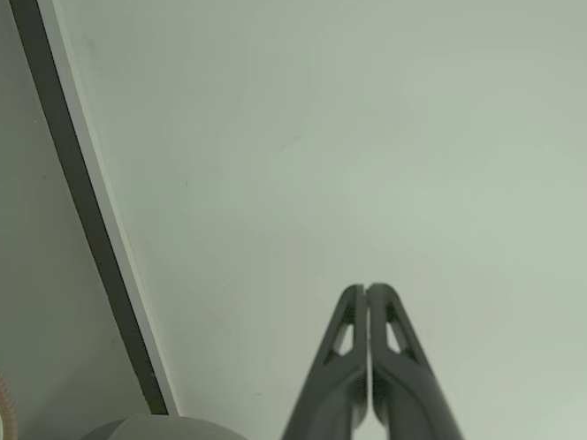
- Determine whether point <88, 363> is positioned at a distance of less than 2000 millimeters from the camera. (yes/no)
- Yes.
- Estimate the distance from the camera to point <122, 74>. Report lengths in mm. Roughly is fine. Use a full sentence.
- The depth at point <122, 74> is 672 millimeters.
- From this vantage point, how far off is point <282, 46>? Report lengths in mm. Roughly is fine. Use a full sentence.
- Point <282, 46> lies at roughly 615 millimeters from the camera.
